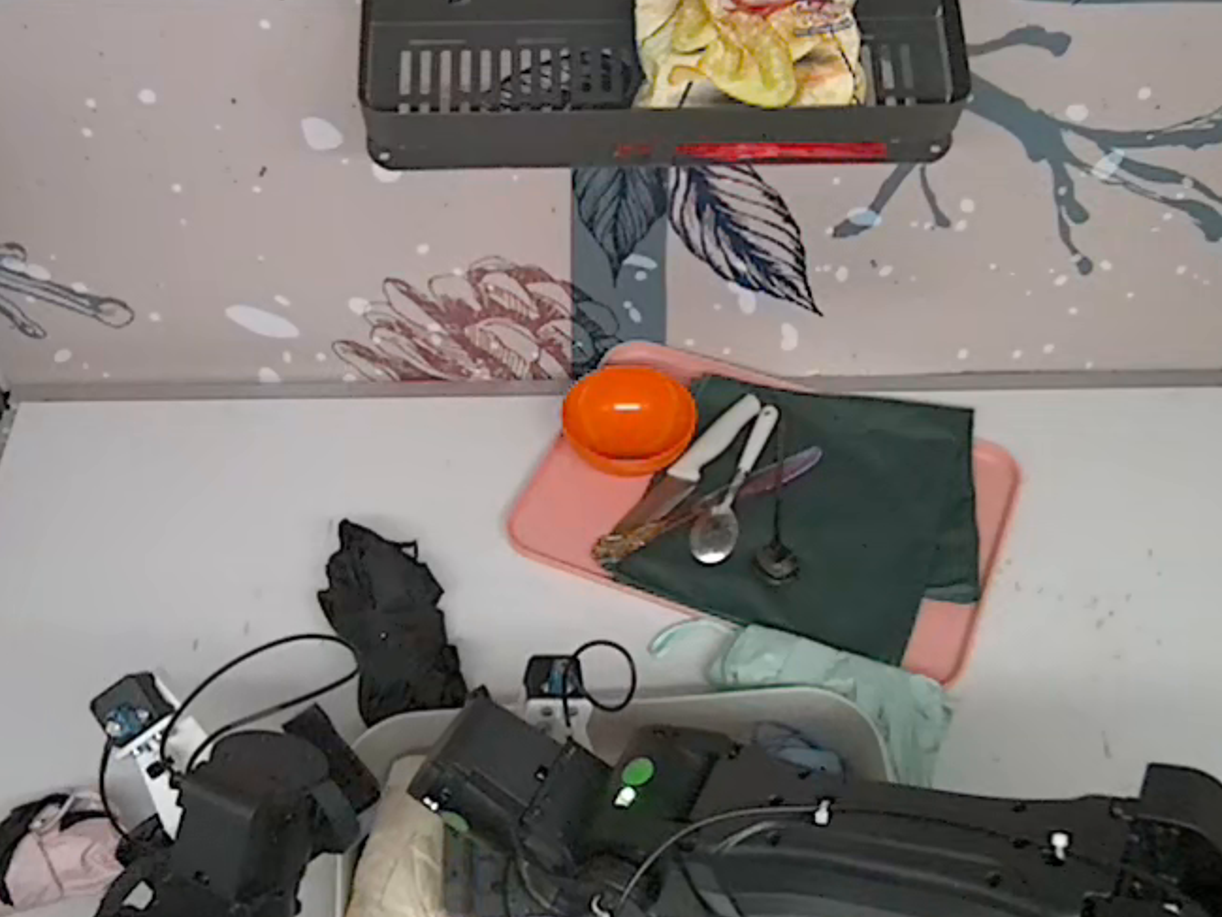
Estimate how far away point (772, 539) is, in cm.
111.2
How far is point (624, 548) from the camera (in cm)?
110.7
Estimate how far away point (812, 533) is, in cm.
111.7
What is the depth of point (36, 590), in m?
1.091
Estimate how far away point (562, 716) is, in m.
0.788
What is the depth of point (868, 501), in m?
1.136
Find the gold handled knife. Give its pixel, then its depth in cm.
(667, 492), 115.6 cm
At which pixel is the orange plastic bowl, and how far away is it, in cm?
(622, 418), 116.6 cm
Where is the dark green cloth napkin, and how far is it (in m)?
(835, 518), 1.119 m
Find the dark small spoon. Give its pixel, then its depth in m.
(780, 565), 1.080 m
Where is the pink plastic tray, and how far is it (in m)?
(690, 373), 1.229 m
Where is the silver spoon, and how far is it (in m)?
(716, 533), 1.121 m
